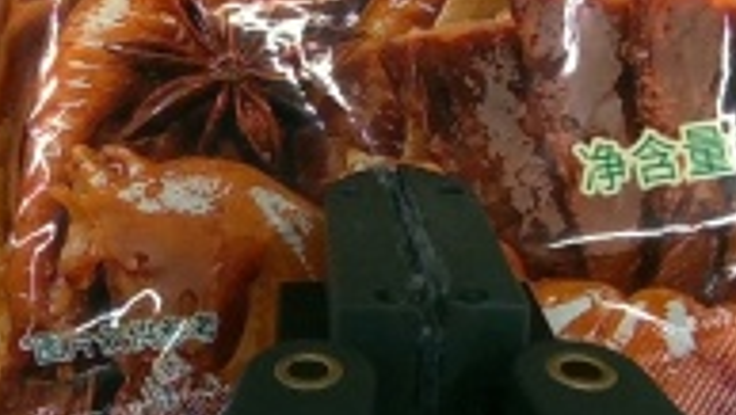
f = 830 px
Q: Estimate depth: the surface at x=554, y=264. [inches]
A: 4.5 in
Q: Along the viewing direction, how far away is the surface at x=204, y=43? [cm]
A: 11.8 cm
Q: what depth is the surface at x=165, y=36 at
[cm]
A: 11.8 cm
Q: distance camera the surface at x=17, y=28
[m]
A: 0.123 m
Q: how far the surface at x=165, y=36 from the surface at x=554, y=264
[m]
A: 0.063 m
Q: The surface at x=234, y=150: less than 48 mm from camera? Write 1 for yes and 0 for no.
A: 0
